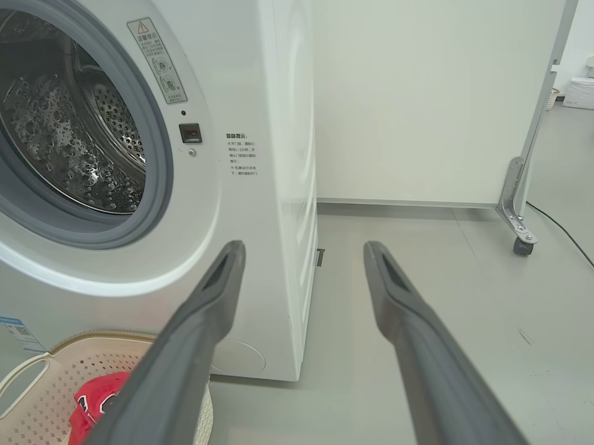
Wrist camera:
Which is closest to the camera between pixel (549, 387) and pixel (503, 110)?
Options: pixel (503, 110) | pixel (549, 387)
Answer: pixel (549, 387)
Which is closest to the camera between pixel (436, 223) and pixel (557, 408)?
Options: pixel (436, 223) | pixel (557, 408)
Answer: pixel (557, 408)
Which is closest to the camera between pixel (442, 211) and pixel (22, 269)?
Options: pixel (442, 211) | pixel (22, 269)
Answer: pixel (22, 269)
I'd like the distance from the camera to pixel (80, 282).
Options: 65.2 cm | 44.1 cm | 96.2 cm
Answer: 44.1 cm
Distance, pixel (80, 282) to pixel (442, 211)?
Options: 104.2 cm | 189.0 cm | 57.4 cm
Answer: 104.2 cm
